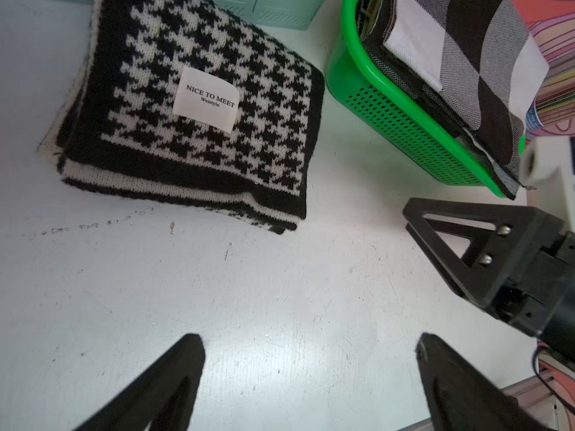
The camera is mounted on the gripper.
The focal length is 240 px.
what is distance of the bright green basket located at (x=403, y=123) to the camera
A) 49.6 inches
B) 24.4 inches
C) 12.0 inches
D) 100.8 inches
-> C
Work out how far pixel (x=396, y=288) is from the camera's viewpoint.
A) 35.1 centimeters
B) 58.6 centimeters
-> A
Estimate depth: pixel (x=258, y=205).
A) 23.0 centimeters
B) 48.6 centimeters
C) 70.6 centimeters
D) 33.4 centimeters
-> A
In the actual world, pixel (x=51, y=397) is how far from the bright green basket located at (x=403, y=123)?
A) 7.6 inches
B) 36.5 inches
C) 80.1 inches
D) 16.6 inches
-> D
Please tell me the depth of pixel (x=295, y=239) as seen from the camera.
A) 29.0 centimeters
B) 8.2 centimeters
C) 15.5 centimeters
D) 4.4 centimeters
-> A
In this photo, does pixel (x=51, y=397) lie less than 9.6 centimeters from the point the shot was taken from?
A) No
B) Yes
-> A
